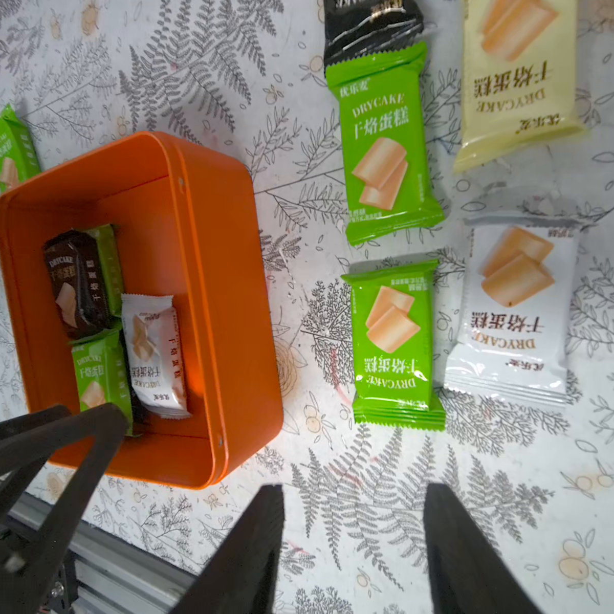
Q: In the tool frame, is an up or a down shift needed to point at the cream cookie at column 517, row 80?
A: In the gripper's own frame, the vertical direction toward the cream cookie at column 517, row 80 is up.
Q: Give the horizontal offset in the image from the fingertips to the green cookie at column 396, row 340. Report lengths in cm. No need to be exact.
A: For the green cookie at column 396, row 340: 2 centimetres to the right.
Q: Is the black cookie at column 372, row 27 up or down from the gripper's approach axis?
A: In the tool frame, the vertical direction toward the black cookie at column 372, row 27 is up.
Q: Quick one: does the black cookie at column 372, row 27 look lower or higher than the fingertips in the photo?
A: In the photo, the black cookie at column 372, row 27 appears higher than the fingertips.
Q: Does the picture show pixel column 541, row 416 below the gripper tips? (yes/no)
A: No.
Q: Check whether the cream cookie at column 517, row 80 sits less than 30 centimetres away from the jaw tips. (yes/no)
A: yes
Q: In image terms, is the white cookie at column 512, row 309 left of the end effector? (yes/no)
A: no
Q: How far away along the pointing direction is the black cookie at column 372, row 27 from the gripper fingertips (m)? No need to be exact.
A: 0.14 metres or so.
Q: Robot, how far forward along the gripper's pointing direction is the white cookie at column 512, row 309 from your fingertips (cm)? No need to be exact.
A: About 8 centimetres, forward only.
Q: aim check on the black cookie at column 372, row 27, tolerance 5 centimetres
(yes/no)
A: no
